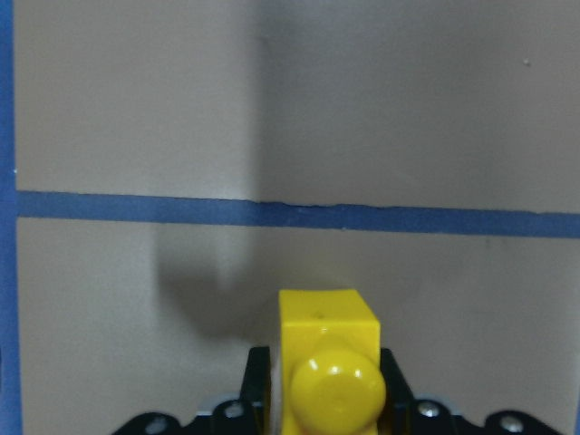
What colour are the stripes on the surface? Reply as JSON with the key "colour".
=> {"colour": "blue"}
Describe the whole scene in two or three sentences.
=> A yellow object with a rounded knob is held between dark gripper fingers at the bottom of the view. Beneath it is a plain greyish surface marked with blue stripes, and soft shadows fall across it.
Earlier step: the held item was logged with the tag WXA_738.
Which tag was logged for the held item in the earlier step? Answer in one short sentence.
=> The held item was logged with the tag WXA_738.
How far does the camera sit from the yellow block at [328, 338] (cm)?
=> 13 cm
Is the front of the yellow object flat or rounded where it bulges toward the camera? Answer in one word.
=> Rounded
